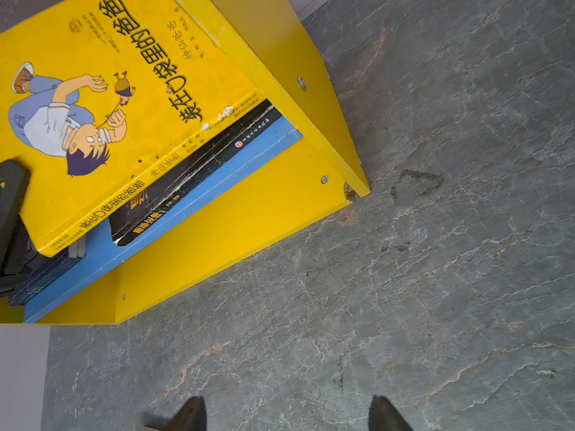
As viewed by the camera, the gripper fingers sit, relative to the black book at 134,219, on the right.
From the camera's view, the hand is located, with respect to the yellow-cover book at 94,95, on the right.
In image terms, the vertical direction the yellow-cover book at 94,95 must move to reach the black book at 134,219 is down.
